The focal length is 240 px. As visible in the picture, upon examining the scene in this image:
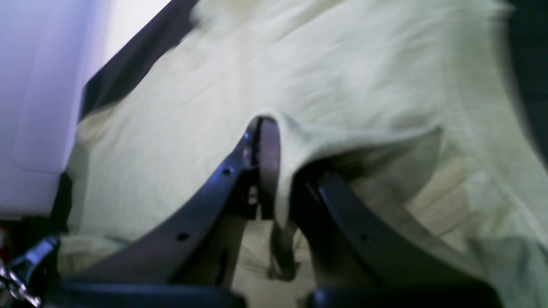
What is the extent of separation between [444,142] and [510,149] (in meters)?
0.03

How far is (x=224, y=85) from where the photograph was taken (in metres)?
0.30

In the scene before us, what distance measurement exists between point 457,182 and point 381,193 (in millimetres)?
47

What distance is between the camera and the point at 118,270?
0.156 ft

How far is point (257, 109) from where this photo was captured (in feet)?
0.84

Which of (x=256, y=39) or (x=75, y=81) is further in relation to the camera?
(x=75, y=81)

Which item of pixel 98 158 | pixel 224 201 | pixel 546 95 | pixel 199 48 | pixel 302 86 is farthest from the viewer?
pixel 98 158

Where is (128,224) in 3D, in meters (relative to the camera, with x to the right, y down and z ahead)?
(-0.226, 0.109, 0.362)

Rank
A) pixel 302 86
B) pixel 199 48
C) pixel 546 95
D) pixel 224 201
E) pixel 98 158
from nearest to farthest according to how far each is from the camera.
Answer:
pixel 224 201
pixel 546 95
pixel 302 86
pixel 199 48
pixel 98 158

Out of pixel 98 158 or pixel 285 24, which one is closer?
pixel 285 24

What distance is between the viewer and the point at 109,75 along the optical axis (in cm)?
53.4

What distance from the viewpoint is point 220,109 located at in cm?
29.4

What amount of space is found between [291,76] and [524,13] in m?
0.17

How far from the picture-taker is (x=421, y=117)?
0.16 m

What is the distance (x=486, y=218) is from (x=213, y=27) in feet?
1.21

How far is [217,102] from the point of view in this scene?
29.9cm

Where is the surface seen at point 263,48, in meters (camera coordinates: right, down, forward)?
(-0.013, -0.122, 0.271)

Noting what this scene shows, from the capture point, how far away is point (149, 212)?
0.34 metres

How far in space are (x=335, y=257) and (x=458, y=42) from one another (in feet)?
0.59

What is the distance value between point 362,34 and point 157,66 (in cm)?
36.0

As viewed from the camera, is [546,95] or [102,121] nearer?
[546,95]

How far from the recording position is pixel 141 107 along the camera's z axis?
1.379 feet

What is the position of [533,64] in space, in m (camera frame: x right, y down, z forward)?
(0.154, -0.054, 0.137)
